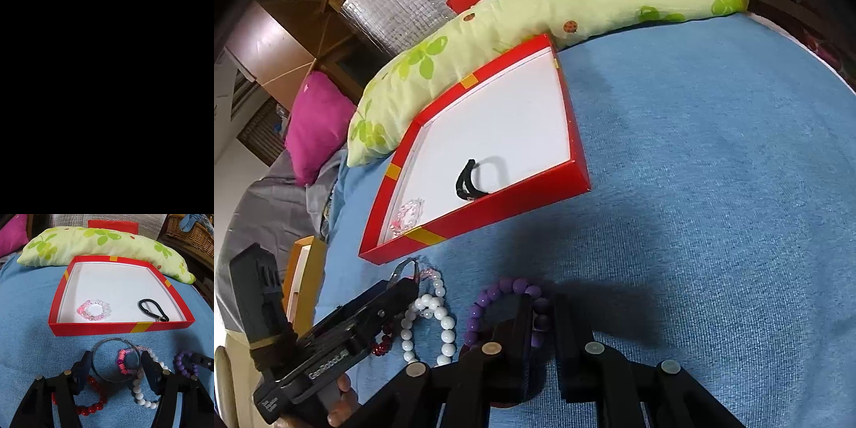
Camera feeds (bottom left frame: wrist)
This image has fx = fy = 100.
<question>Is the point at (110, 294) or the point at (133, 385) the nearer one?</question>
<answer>the point at (133, 385)</answer>
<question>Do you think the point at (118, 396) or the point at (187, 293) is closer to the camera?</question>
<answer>the point at (118, 396)</answer>
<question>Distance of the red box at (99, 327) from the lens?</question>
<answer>~127 mm</answer>
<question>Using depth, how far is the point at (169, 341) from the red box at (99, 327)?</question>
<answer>~124 mm</answer>
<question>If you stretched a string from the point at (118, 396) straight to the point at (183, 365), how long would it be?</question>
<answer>~121 mm</answer>
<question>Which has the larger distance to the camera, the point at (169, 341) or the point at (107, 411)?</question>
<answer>the point at (169, 341)</answer>
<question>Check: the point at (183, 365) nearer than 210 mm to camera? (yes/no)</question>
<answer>yes</answer>
